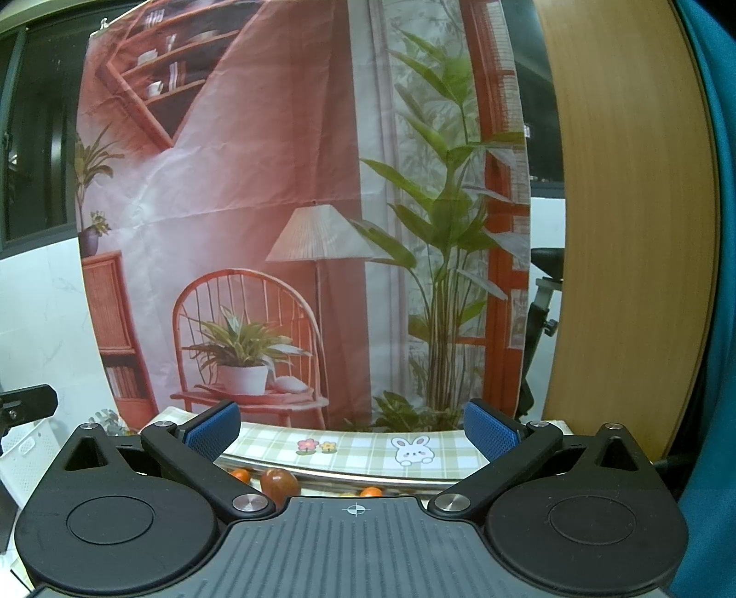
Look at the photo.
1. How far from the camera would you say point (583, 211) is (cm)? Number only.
48.3
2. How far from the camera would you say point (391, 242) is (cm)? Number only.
71.8
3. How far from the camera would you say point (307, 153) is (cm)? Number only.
67.0
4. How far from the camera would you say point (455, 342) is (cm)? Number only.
77.0
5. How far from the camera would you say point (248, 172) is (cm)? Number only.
68.9
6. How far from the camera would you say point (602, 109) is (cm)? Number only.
38.2
